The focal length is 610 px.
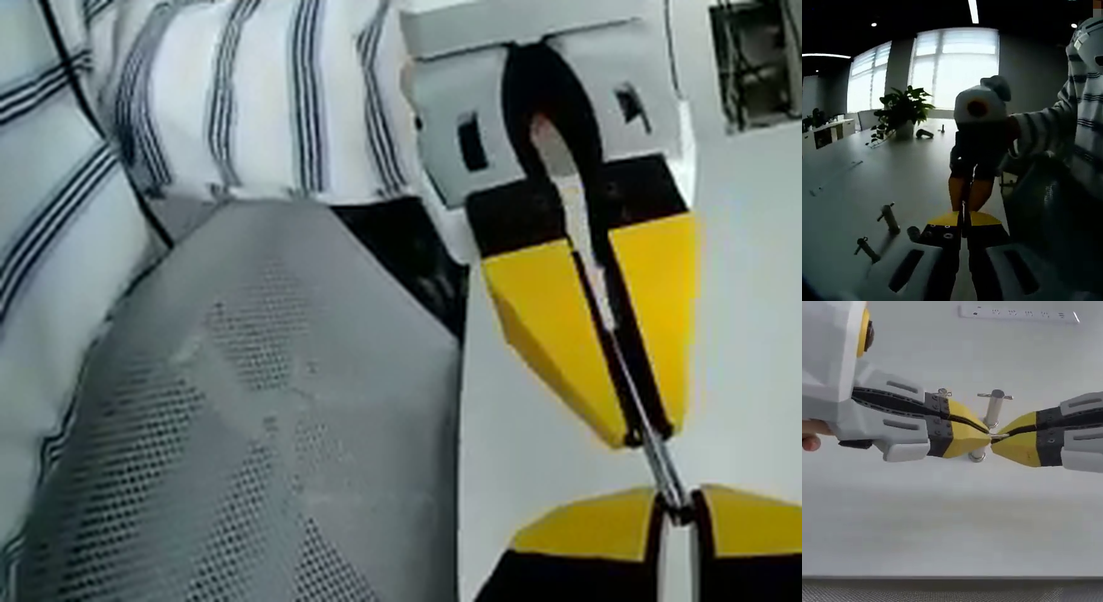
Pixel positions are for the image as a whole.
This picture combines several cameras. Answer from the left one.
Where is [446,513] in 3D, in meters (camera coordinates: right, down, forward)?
(0.018, 0.116, 0.326)

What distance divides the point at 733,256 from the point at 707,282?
1.28 inches

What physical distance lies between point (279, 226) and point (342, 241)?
0.04 m

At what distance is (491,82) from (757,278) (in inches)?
9.90

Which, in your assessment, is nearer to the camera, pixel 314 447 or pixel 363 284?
pixel 314 447

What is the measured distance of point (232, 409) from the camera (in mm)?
277

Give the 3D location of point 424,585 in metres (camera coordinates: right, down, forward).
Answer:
(0.000, 0.141, 0.287)

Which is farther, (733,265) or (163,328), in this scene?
(733,265)

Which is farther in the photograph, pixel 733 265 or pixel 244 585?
pixel 733 265

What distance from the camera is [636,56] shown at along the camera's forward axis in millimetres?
161

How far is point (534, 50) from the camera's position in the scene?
0.18 meters

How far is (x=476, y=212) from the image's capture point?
14.7 centimetres

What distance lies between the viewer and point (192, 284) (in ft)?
0.97

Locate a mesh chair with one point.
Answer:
(236, 470)

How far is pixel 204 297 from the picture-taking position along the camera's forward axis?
0.30 metres

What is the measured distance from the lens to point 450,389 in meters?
0.38

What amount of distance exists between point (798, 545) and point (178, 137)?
1.030ft

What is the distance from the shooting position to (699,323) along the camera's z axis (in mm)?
320
